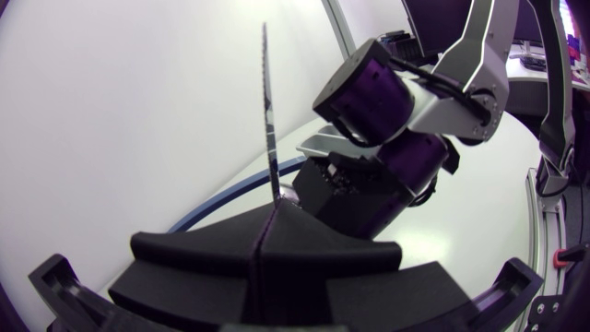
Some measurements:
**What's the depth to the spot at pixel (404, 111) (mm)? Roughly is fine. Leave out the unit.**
126

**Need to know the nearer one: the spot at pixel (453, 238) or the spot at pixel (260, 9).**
spot at pixel (453, 238)

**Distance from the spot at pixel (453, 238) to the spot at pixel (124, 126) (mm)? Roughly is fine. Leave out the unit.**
854

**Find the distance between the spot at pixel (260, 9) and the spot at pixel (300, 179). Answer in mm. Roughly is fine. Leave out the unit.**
938

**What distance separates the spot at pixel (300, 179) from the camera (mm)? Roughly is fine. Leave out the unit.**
150

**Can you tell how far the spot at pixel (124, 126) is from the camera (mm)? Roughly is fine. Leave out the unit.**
507

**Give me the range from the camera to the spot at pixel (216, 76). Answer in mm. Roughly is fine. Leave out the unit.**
707

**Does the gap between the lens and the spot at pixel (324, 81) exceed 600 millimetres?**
Yes.

